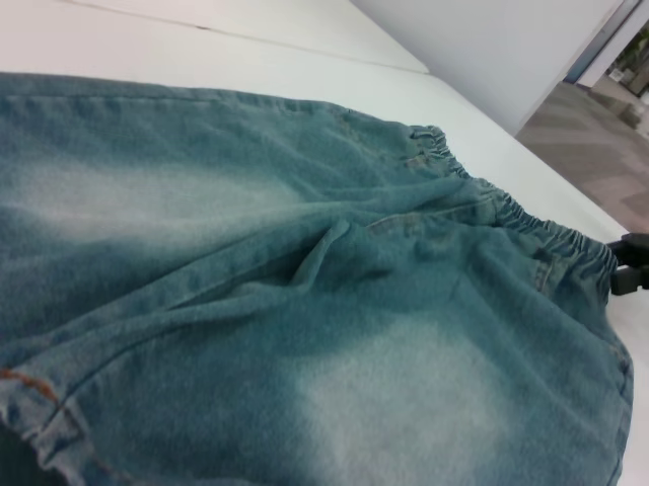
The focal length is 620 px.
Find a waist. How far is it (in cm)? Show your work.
Position in the image: (506, 208)
Edges: (423, 150), (610, 281)
Apparent size = √((610 - 423)² + (281 - 150)²) = 228 px
Actual size ≈ 19.9 cm
Depth = focal length × actual size / apparent size = 620 × 19.9 / 228 = 54.1 cm
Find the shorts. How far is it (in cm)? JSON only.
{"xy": [303, 305], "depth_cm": 31.3}
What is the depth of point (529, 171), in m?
0.80
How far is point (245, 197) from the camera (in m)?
0.37
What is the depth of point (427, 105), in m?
0.78
